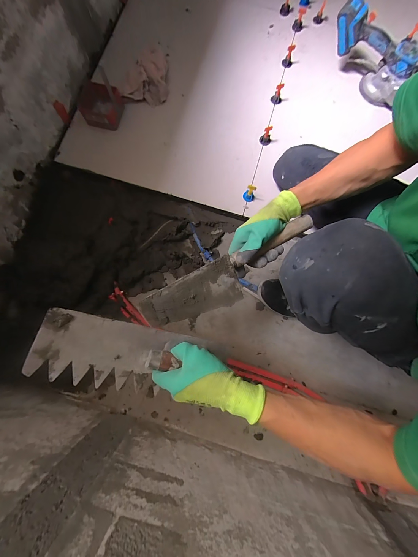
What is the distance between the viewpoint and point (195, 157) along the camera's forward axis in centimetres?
66.4

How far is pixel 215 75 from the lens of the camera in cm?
69.0

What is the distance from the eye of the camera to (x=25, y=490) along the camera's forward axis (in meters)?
0.314

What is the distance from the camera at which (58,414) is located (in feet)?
1.614

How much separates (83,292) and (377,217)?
0.704 meters

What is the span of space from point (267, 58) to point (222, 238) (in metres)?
0.602

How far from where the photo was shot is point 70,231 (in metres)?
0.623

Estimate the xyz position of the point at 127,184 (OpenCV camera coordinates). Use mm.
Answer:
(-244, -281, 650)

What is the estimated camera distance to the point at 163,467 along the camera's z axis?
43.7 cm

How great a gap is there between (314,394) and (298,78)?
0.958 metres

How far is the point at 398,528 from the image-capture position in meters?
0.453

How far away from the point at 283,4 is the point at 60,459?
134.1 centimetres

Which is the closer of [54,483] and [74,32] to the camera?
[54,483]

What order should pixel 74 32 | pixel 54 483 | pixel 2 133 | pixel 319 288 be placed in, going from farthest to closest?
pixel 74 32, pixel 2 133, pixel 54 483, pixel 319 288

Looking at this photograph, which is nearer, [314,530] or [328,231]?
[328,231]

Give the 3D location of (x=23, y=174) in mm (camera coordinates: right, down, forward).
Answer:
(-501, -282, 586)

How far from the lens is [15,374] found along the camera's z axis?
1.875 feet

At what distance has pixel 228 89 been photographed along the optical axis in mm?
693

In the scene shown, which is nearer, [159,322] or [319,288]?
[319,288]

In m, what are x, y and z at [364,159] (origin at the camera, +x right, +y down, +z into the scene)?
(0.251, -0.192, 0.349)

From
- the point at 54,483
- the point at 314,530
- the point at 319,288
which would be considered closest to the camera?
the point at 319,288

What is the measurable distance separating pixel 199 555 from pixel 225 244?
1.999 feet

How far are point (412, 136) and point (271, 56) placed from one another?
26.94 inches
